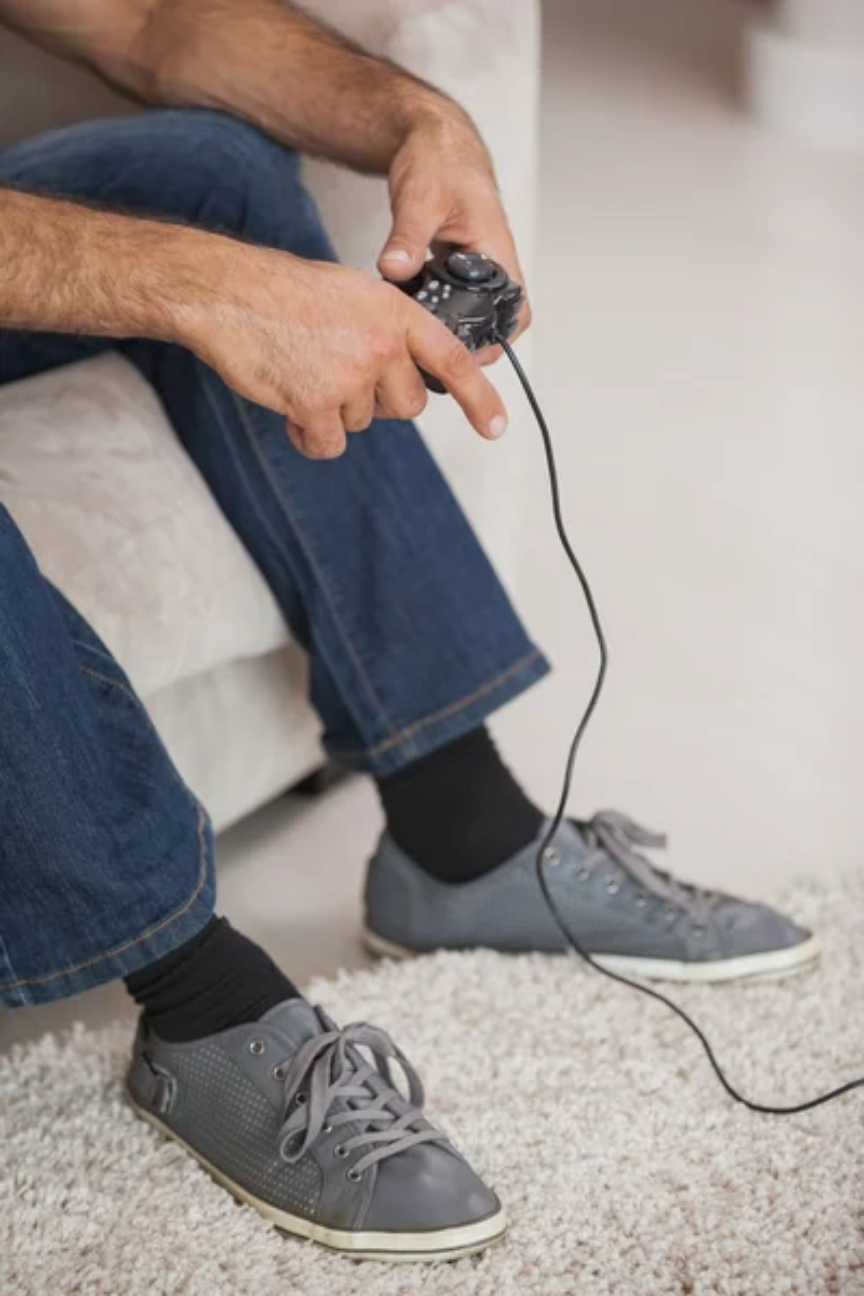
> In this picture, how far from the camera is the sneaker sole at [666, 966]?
I'd say 6.2 ft.
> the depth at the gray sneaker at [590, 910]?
The camera is 6.3 ft from the gray sneaker at [590, 910].
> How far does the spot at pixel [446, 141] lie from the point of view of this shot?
That's 6.0 ft.
